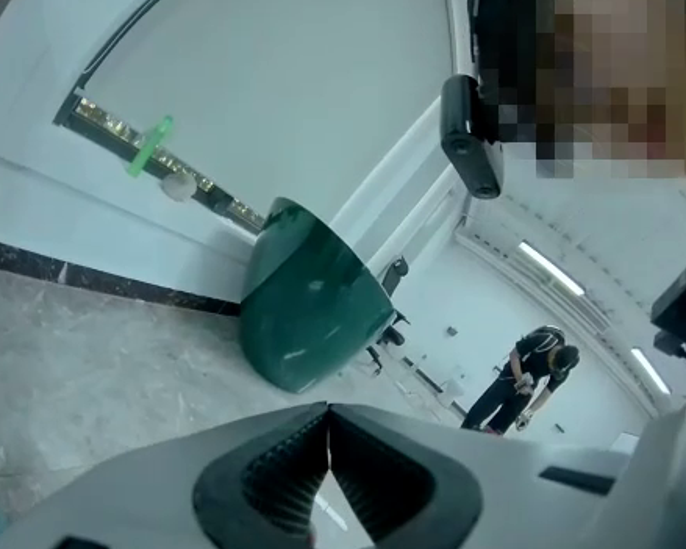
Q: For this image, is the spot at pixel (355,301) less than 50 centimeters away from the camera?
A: no
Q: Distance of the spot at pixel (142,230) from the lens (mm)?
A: ~665 millimeters
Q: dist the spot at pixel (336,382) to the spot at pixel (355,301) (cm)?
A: ~102 centimeters
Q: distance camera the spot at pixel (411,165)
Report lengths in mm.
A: ~1789 millimeters
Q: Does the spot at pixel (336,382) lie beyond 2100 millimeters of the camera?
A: no
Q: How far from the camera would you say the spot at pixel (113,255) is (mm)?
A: ~616 millimeters
